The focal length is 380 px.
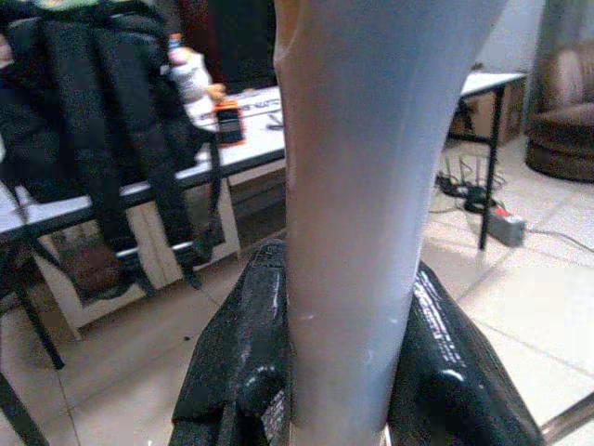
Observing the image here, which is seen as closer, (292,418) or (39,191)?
(292,418)

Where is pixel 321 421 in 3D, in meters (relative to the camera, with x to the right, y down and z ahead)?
(0.004, 0.037, 0.070)

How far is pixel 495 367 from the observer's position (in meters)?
0.056

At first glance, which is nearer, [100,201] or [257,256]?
[257,256]

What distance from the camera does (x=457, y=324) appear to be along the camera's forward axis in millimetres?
61

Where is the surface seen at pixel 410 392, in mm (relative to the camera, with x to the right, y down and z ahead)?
(18, 27, 59)

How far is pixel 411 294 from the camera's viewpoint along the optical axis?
6.3 cm

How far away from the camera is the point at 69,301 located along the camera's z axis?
3.662ft

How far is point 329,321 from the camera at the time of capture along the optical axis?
60 millimetres

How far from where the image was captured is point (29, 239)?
1.602 feet

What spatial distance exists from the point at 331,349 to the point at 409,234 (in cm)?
2.3

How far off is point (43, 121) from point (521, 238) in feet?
4.622

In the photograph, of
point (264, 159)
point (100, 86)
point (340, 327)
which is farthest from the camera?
point (264, 159)

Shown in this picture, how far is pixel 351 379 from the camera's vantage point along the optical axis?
6.4 centimetres

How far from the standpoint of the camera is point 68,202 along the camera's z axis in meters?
0.528

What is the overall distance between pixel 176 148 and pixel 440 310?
1.895ft

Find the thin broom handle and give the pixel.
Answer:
[350, 215]

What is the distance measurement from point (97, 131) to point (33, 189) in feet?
0.519
